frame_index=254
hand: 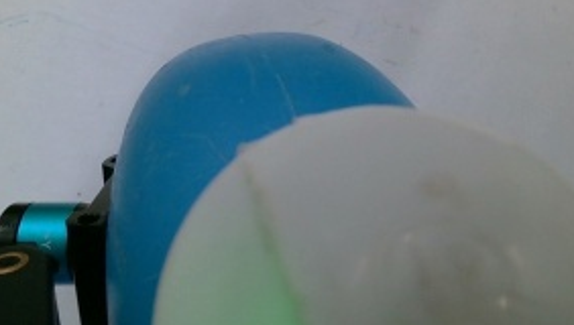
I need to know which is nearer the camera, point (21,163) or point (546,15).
Point (21,163) is the nearer one.

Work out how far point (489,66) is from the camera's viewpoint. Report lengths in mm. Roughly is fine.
Approximately 293 mm.

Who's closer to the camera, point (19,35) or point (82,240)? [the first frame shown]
Going with point (82,240).

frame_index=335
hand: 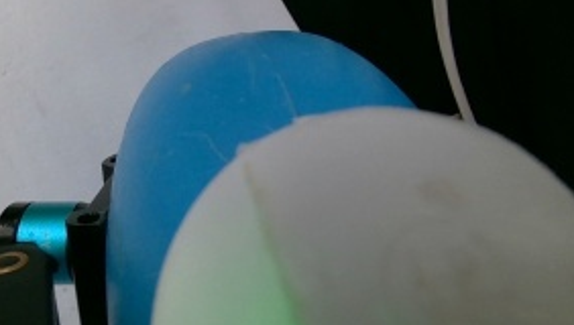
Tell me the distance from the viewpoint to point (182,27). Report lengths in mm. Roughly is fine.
Roughly 259 mm.

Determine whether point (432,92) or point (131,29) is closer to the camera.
Point (131,29) sits closer.

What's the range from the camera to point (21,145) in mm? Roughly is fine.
The camera is 227 mm from point (21,145).

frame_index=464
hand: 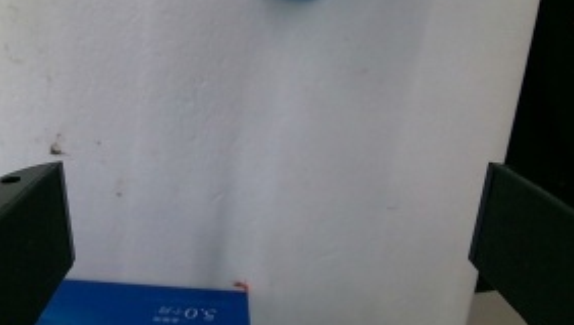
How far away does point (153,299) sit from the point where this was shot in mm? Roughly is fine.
Close to 242 mm.

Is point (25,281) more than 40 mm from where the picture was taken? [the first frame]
Yes

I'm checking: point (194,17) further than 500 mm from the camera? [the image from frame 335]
No

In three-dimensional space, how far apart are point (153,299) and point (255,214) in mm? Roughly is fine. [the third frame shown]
76 mm or so.

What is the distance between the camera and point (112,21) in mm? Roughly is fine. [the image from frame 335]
Its depth is about 253 mm.

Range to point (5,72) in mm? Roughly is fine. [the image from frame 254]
Estimated at 269 mm.

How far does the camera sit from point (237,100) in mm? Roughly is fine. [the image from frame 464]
Approximately 242 mm.

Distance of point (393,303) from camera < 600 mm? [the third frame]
Yes

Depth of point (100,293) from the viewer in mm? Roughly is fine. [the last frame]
Close to 241 mm.

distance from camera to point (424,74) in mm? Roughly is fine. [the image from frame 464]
It's about 254 mm away.

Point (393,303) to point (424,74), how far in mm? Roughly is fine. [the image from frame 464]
Just about 140 mm.

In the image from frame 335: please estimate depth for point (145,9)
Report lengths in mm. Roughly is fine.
Somewhere near 258 mm.

